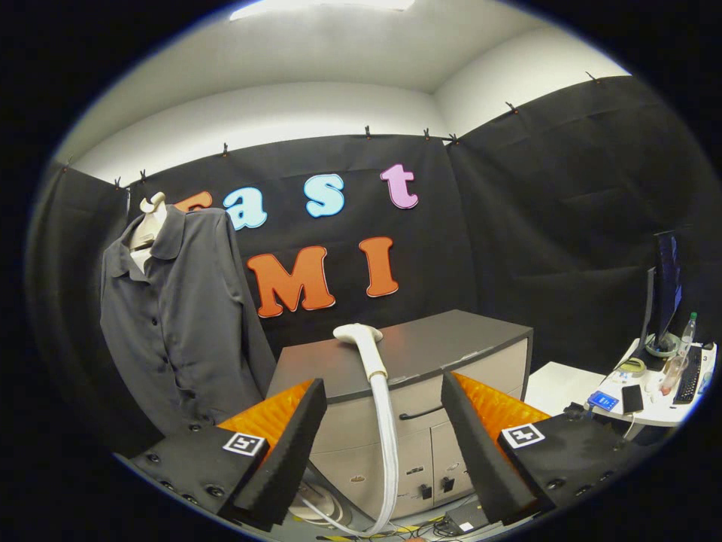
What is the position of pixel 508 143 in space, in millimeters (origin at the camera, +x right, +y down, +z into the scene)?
(766, -802, 974)

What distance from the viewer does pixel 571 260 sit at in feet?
2.697

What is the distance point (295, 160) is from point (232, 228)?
89.1cm

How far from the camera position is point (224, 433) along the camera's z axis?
0.210ft

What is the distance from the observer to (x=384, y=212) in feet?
4.215

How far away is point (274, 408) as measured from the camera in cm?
10.2

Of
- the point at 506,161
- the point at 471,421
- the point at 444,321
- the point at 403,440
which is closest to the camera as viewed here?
the point at 471,421

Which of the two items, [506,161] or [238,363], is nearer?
[238,363]

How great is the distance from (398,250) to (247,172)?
0.967 m

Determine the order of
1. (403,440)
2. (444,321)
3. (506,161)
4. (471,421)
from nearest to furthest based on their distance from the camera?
(471,421)
(403,440)
(444,321)
(506,161)

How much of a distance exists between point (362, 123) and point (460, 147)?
68.6cm

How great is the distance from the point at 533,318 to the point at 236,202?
1.700 m

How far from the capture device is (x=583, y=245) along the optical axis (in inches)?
29.72

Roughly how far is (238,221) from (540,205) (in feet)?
4.930

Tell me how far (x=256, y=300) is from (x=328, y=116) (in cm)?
142.5

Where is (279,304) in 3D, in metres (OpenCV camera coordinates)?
(-0.408, 0.186, 1.172)

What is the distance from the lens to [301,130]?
4.264 ft

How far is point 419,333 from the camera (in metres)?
0.643

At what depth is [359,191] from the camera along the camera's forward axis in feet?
4.131

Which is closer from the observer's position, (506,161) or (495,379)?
(495,379)

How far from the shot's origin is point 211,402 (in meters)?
0.417

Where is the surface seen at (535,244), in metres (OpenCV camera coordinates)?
(0.853, -0.162, 0.987)
